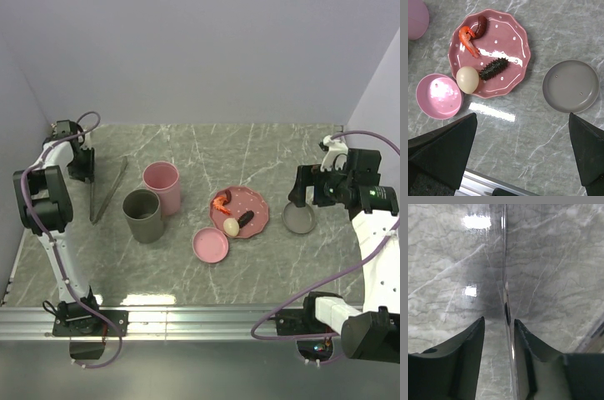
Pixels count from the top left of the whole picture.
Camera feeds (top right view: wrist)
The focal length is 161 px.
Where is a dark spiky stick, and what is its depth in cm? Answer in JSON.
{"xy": [494, 67], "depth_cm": 34.7}
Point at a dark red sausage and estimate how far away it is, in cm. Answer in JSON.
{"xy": [481, 25], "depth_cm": 35.4}
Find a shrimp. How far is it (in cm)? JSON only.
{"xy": [468, 40], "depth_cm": 36.4}
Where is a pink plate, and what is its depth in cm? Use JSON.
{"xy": [516, 40], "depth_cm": 35.3}
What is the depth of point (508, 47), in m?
0.358
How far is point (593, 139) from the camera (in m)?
0.091
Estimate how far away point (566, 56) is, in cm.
34.4
